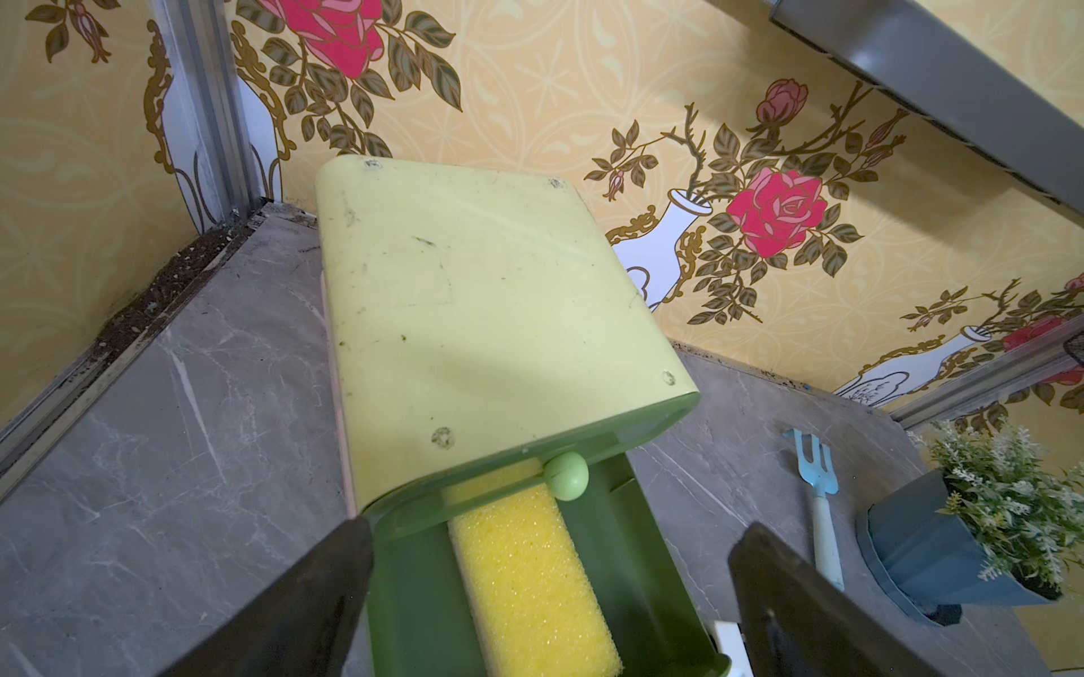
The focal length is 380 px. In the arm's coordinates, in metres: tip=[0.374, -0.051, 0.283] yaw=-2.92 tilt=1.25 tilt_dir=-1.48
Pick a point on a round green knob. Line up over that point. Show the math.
Round green knob: pixel (566, 469)
Where the gripper would land: (409, 650)
Offset right in the picture ≈ 0.046 m
Offset up in the picture ≈ 0.059 m
Picture right, in the arm's axes = (cos(yaw), sin(yaw)) = (cos(-2.92), sin(-2.92)) = (-0.976, -0.220)
Picture up, in the arm's axes = (-sin(yaw), cos(yaw)) = (0.220, -0.976)
Move = offset right · picture right + offset up · picture up = 0.046 · (-0.976, -0.220) + 0.059 · (0.220, -0.976) = (-0.032, -0.068) m
Goal = tip + move = (0.374, -0.051) + (-0.032, -0.068) = (0.342, -0.119) m
Distance to move = √((-0.032)² + (-0.068)²) = 0.075 m
Lined up to begin with (within 0.02 m)? 0.075 ≥ 0.02, so no
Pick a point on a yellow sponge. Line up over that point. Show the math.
Yellow sponge: pixel (543, 633)
Where the gripper would land: (409, 650)
Offset right in the picture ≈ 0.068 m
Offset up in the picture ≈ 0.002 m
Picture right, in the arm's axes = (cos(yaw), sin(yaw)) = (cos(-2.92), sin(-2.92)) = (-0.976, -0.220)
Picture up, in the arm's axes = (-sin(yaw), cos(yaw)) = (0.220, -0.976)
Move = offset right · picture right + offset up · picture up = 0.068 · (-0.976, -0.220) + 0.002 · (0.220, -0.976) = (-0.066, -0.017) m
Goal = tip + move = (0.374, -0.051) + (-0.066, -0.017) = (0.308, -0.068) m
Distance to move = √((-0.066)² + (-0.017)²) = 0.068 m
Lined up to begin with (within 0.02 m)? 0.068 ≥ 0.02, so no
